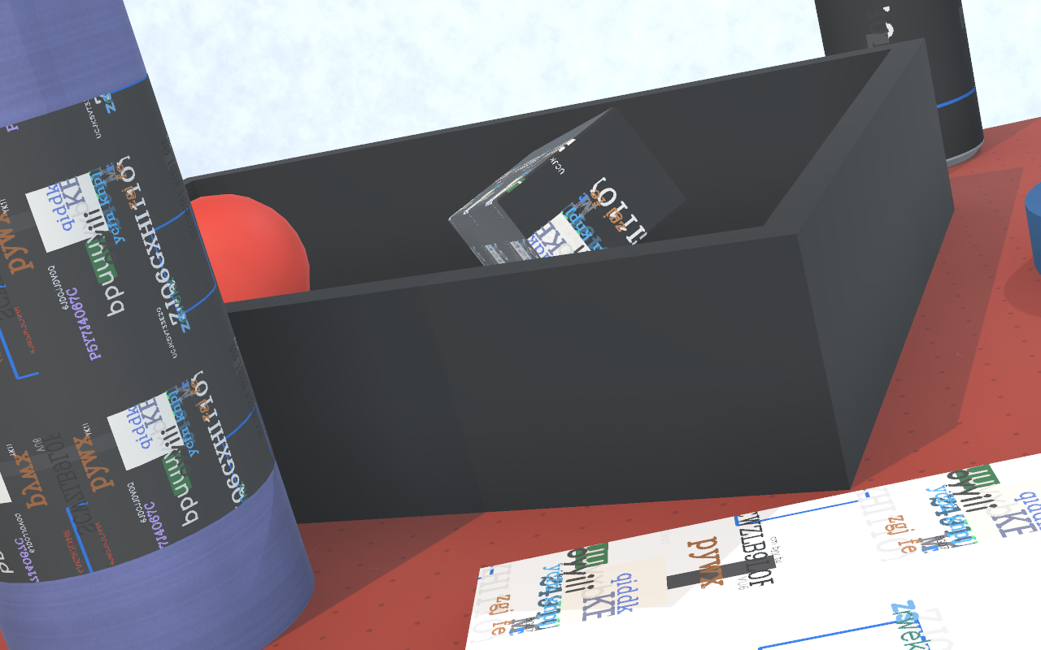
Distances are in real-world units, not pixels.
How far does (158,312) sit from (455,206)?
33.4cm

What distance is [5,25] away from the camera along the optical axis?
349 millimetres

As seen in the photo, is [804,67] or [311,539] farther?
[804,67]

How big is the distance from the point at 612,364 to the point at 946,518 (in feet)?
0.350

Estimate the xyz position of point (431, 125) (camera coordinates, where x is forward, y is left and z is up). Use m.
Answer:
(3.377, 0.205, 0.459)

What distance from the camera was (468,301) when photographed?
16.86 inches

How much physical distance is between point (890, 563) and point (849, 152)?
0.158 m

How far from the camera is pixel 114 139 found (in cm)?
37.0

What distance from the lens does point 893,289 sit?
0.490 m

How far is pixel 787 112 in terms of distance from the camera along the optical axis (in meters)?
0.627

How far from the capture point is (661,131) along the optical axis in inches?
25.64

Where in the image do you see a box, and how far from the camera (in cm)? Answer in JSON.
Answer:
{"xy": [572, 197], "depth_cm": 46.9}

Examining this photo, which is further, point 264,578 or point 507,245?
point 507,245

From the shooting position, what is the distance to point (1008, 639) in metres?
0.298

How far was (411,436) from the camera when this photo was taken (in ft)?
1.489

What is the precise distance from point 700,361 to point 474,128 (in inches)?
11.94

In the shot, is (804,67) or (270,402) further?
(804,67)

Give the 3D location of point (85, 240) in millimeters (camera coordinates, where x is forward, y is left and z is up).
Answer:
(365, 108, 21)
